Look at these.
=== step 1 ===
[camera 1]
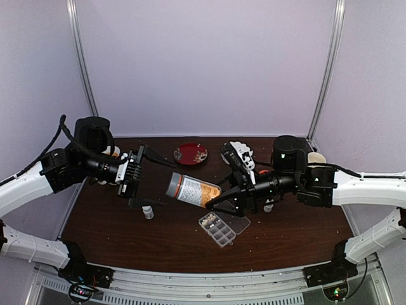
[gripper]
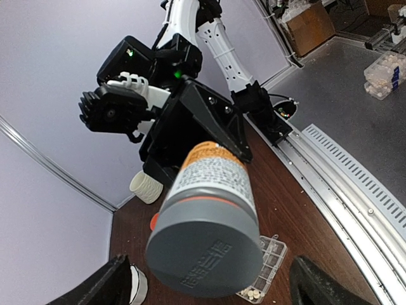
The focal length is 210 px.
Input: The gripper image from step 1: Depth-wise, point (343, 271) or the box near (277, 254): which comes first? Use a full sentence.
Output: Out of point (343, 271) and the box near (277, 254), closest to the camera is point (343, 271).
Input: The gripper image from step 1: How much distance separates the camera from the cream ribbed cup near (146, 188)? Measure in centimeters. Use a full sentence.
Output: Seen from the camera, the cream ribbed cup near (146, 188) lies at a depth of 70.7 cm.
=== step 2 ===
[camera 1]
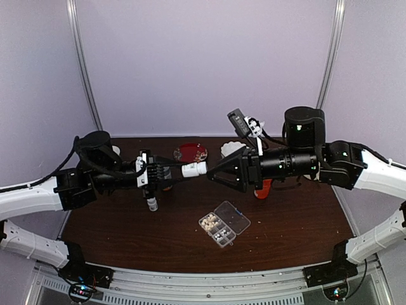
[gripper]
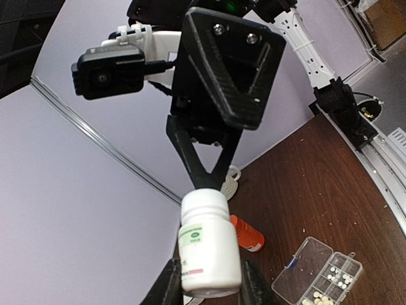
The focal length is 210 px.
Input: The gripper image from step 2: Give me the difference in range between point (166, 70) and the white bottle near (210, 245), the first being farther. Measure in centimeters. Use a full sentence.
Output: The front-to-back separation from the white bottle near (210, 245) back to point (166, 70) is 7.6 cm.
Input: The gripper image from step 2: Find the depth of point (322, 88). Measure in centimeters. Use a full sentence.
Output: Point (322, 88) is at a depth of 42.7 cm.
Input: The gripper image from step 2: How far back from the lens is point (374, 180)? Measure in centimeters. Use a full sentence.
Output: Point (374, 180) is at a depth of 34.7 cm.
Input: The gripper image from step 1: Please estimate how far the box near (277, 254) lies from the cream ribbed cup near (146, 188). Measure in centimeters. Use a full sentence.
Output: A straight line from the box near (277, 254) to the cream ribbed cup near (146, 188) would be 49.0 cm long.
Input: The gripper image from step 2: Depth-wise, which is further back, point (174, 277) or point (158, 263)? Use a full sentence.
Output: Given point (174, 277) and point (158, 263), the farther one from the lens is point (158, 263).
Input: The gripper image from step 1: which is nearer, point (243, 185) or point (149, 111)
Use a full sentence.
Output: Out of point (243, 185) and point (149, 111), closest to the camera is point (243, 185).
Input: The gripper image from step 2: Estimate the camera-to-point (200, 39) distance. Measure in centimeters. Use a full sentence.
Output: The camera is separated from point (200, 39) by 9.9 cm.
